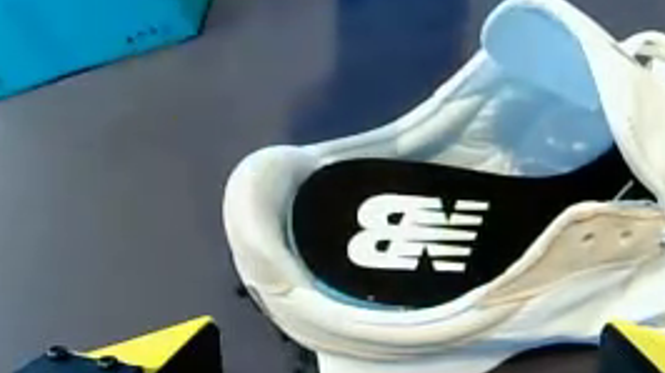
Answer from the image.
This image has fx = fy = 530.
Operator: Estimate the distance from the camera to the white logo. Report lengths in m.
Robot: 0.188
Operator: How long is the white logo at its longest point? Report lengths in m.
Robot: 0.041
